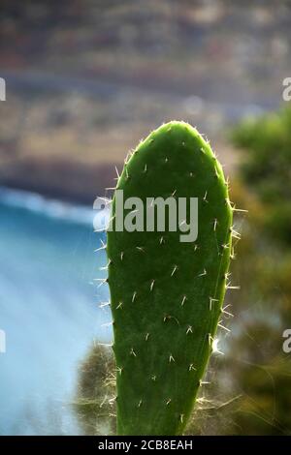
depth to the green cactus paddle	1.33 m
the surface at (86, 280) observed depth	1.51 m
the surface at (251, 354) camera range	1.69 m
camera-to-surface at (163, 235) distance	1.32 m
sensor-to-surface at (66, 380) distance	1.52 m
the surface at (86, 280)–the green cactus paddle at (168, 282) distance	0.20 m
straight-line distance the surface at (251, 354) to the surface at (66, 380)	0.28 m
